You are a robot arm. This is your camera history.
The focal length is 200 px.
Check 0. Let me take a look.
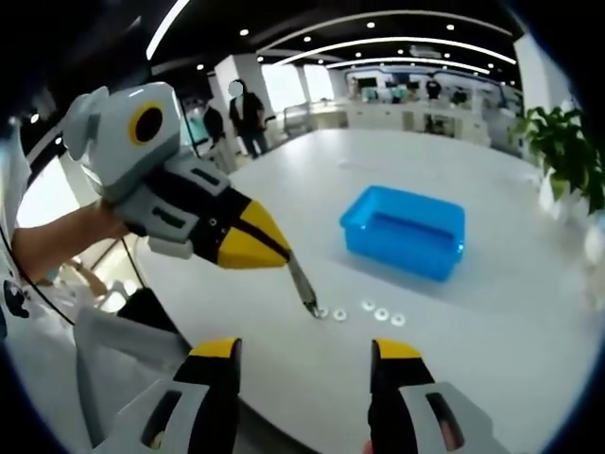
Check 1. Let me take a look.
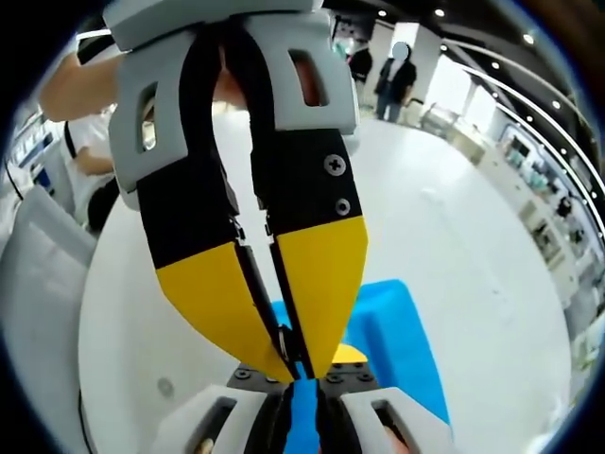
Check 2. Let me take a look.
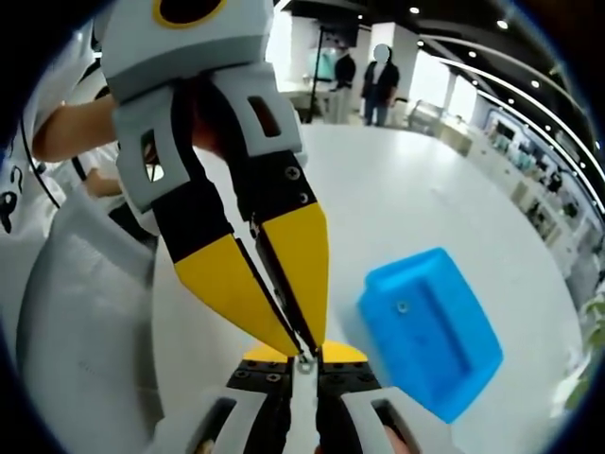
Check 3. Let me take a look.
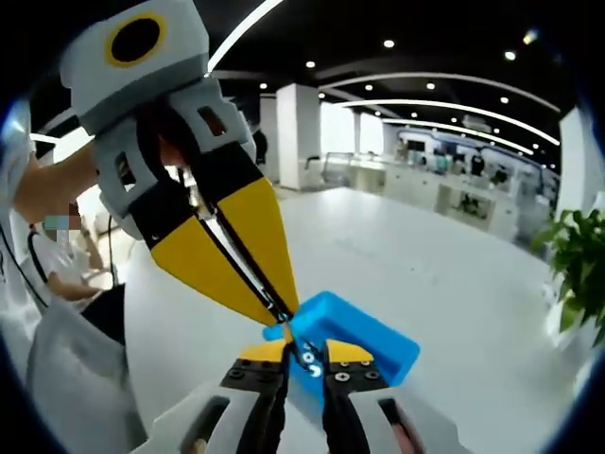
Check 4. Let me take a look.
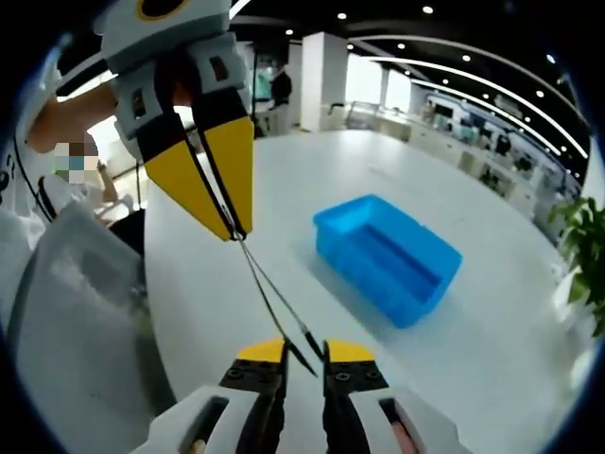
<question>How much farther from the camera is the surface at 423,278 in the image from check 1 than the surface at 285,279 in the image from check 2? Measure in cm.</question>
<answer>15 cm.</answer>
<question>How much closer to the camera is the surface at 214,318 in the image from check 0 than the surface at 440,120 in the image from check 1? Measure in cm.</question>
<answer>149 cm.</answer>
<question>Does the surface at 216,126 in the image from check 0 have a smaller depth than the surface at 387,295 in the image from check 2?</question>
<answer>Nope.</answer>
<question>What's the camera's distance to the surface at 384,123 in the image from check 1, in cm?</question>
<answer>62 cm.</answer>
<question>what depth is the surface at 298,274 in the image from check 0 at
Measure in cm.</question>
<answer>16 cm.</answer>
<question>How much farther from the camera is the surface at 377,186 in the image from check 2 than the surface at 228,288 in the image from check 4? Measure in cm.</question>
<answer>16 cm.</answer>
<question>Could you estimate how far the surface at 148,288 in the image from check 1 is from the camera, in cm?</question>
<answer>16 cm.</answer>
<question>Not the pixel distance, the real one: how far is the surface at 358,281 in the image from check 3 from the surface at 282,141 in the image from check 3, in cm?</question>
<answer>412 cm.</answer>
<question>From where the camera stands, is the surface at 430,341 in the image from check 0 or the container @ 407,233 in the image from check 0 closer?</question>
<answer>The surface at 430,341 in the image from check 0.</answer>
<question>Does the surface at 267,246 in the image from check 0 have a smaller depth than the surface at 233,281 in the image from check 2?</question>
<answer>Nope.</answer>
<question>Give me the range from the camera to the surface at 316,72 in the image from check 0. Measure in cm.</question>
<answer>376 cm.</answer>
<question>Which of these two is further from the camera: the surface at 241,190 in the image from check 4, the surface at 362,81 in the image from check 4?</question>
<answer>The surface at 362,81 in the image from check 4.</answer>
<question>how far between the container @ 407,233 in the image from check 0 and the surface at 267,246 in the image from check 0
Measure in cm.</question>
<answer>25 cm.</answer>
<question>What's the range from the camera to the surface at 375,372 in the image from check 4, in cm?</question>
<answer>7 cm.</answer>
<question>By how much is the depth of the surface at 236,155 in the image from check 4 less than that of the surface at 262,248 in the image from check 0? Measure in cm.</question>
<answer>6 cm.</answer>
